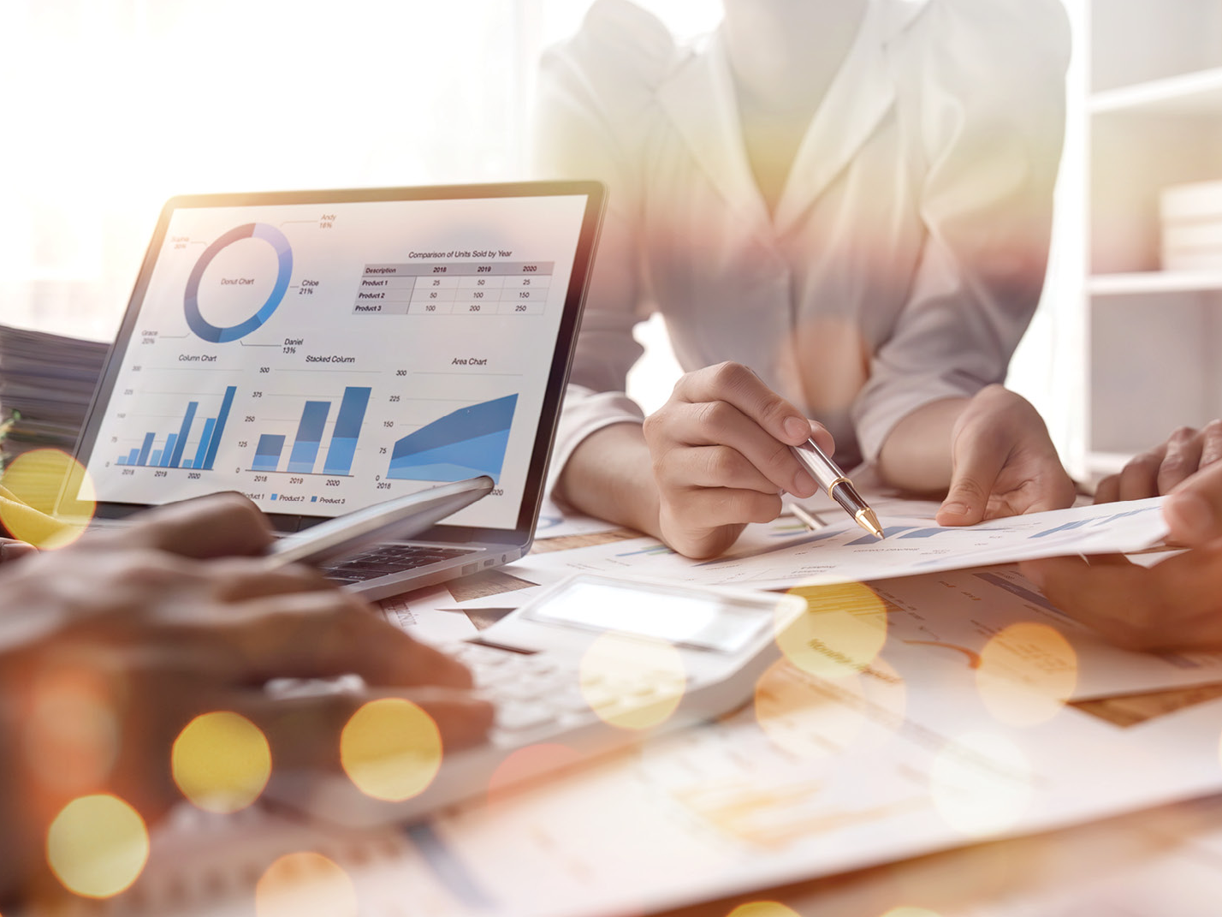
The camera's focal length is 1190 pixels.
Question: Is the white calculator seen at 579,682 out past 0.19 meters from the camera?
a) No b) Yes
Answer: b

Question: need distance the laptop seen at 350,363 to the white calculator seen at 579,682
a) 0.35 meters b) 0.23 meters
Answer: a

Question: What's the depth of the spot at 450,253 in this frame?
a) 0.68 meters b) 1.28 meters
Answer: a

